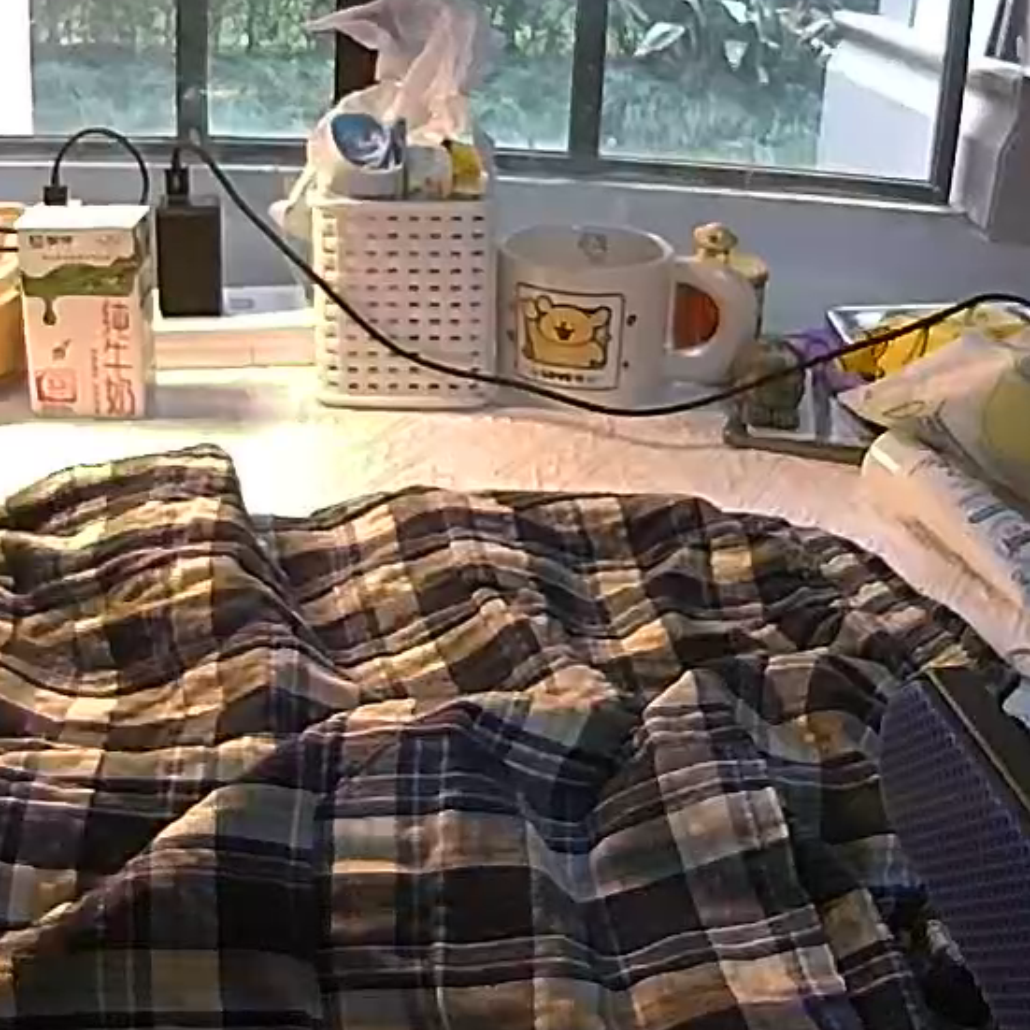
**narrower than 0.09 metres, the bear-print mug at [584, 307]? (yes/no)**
no

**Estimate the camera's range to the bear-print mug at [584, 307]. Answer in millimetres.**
598 millimetres or so.

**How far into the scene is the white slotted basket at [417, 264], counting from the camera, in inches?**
The camera is 23.3 inches from the white slotted basket at [417, 264].

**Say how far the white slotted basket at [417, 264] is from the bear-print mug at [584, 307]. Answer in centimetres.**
9.0 centimetres or so.

